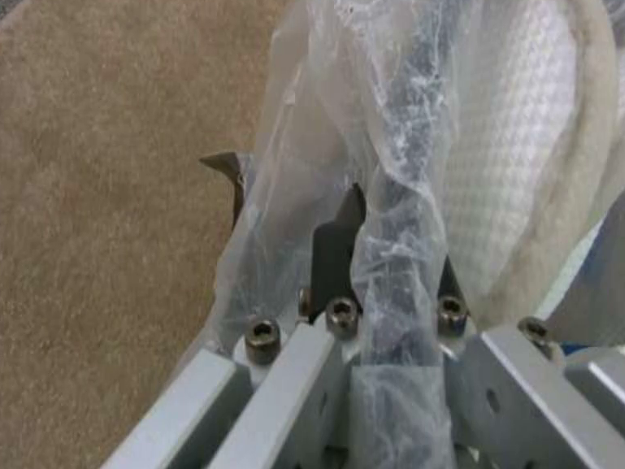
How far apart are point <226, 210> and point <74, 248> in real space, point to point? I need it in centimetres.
Close to 13.3 centimeters.
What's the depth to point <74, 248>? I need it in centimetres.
Its depth is about 35.1 centimeters.
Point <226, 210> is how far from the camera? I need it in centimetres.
Its depth is about 40.8 centimeters.
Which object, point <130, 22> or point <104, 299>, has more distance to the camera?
That's point <130, 22>.
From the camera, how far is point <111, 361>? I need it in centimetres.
I'd say 34.0 centimeters.
